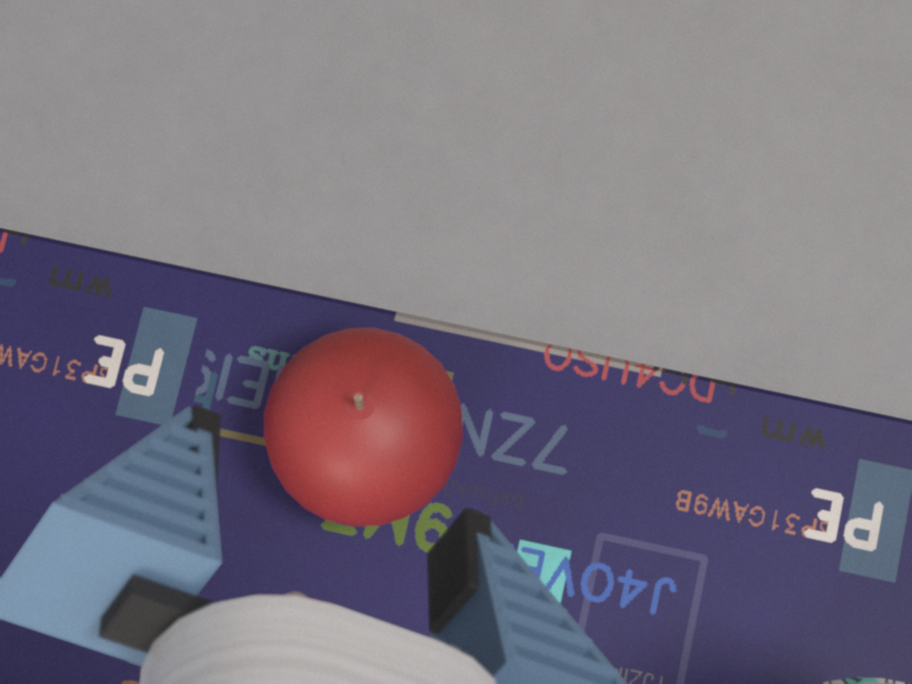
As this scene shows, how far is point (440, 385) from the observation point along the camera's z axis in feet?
2.455

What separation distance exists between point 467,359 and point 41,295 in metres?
0.142

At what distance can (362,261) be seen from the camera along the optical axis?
5.835 feet

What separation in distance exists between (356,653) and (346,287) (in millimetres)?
1320

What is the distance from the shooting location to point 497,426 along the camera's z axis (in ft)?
2.597

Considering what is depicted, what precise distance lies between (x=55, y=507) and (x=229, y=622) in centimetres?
3.9

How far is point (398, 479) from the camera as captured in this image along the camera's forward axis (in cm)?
73.9

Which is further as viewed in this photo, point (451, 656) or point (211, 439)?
point (211, 439)

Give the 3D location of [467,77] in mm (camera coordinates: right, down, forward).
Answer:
(9, -196, 1815)

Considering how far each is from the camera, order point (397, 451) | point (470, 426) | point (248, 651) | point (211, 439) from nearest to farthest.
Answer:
point (248, 651) < point (211, 439) < point (397, 451) < point (470, 426)

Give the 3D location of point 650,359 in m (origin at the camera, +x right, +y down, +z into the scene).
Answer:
(0.140, 0.013, 1.759)

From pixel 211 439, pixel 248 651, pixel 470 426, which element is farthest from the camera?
pixel 470 426

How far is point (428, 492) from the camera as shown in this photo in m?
0.750

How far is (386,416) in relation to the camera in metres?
0.735

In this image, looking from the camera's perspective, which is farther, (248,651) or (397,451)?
(397,451)

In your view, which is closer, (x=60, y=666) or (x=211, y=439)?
(x=211, y=439)

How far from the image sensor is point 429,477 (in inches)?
29.34

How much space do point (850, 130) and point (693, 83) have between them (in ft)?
0.394

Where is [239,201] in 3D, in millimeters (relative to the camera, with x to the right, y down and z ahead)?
(-159, -103, 1790)

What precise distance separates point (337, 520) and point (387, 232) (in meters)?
1.038

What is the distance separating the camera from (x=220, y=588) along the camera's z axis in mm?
778

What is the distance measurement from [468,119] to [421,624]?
3.483 feet

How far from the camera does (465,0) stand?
1.830 m
